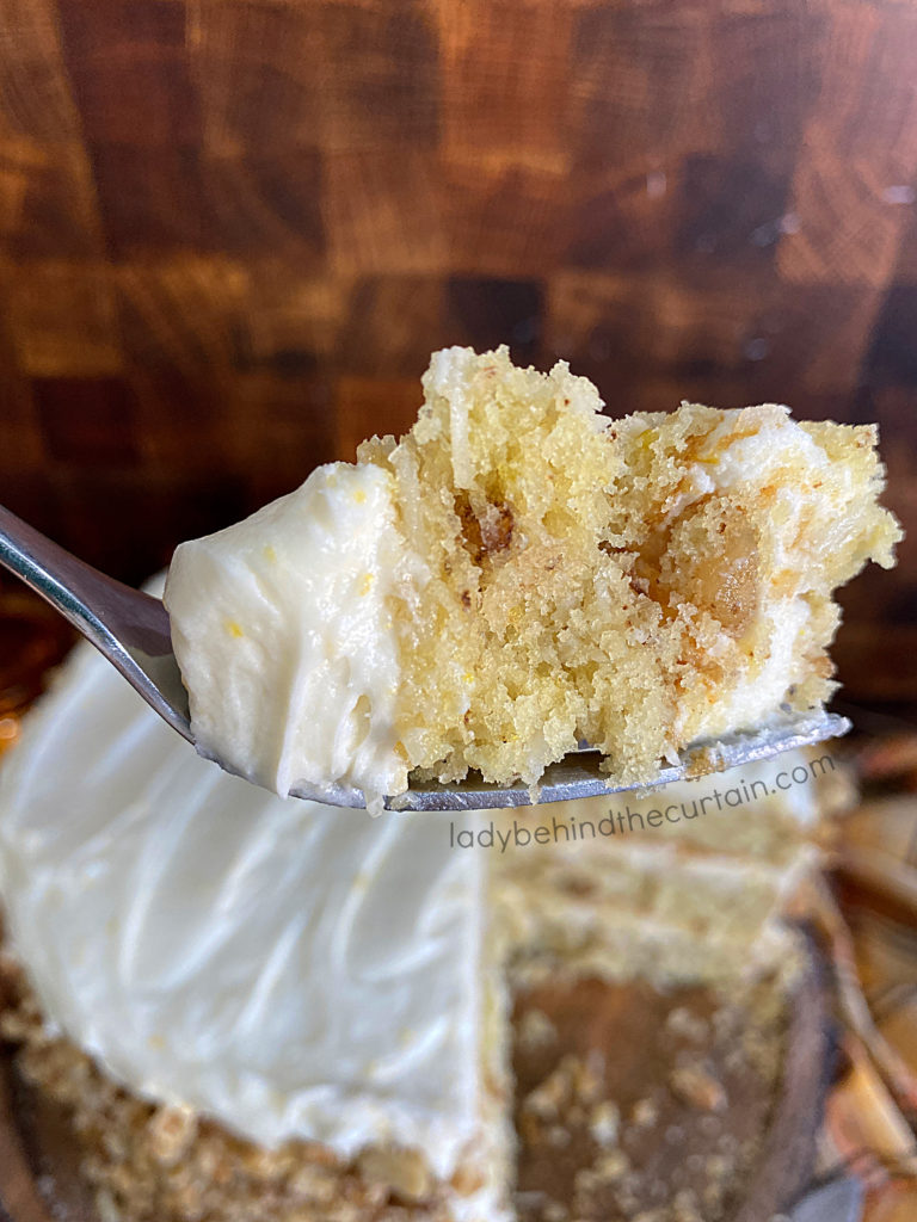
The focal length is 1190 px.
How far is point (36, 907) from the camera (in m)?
0.144
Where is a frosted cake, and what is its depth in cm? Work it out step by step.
Location: (525, 587)
Edge pixels: (177, 654), (886, 513)
Apparent size = √((886 − 177)² + (654 − 513)²) = 723 px
Physical size ≈ 6.4 cm
Depth = focal length × physical size ÷ apparent size = 1190 × 6.4 ÷ 723 = 10.5 cm
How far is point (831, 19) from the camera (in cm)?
14.3
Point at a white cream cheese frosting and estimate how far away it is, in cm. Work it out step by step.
Location: (300, 637)
Edge pixels: (285, 796), (317, 468)
Apparent size = √((317 − 285)² + (796 − 468)²) = 330 px
Physical size ≈ 2.8 cm
Depth = focal length × physical size ÷ apparent size = 1190 × 2.8 ÷ 330 = 10.1 cm
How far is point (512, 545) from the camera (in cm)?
10.2
